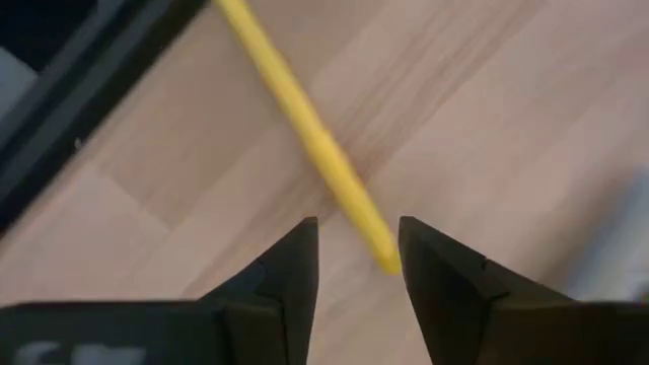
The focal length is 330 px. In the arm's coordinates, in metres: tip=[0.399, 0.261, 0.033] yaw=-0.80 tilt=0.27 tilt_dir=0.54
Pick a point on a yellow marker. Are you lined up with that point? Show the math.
Yellow marker: pixel (328, 156)
Going straight down, the gripper lands at: (342, 216)
Offset right in the picture ≈ -0.007 m
Offset up in the picture ≈ 0.026 m
Picture right, in the arm's axes = (cos(yaw), sin(yaw)) = (cos(-0.80), sin(-0.80)) = (0.697, -0.717)
Picture up, in the arm's axes = (-sin(yaw), cos(yaw)) = (0.717, 0.697)
Move = offset right × picture right + offset up × picture up = -0.007 × (0.697, -0.717) + 0.026 × (0.717, 0.697) = (0.014, 0.023) m
New position = tip + move = (0.399, 0.261) + (0.014, 0.023) = (0.413, 0.284) m
Length of the move = √(0.014² + 0.023²) = 0.027 m
Lined up (within 0.02 m)? 0.027 ≥ 0.02, so no
